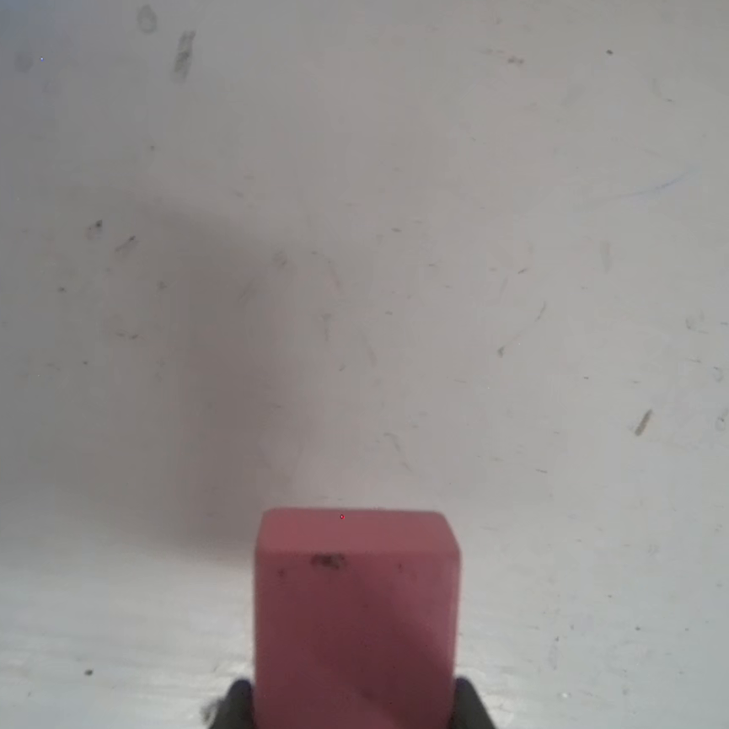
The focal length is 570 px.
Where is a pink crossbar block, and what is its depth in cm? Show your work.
Pixel: (354, 572)
Edge pixels: (254, 704), (452, 704)
Span in the image = 452 − 254 = 198 px
Physical span ≈ 2.8 cm
Depth = focal length × physical span ÷ span in the image = 570 × 2.8 ÷ 198 = 8.1 cm
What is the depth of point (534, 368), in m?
0.159
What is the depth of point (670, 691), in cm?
17.6
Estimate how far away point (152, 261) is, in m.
0.136
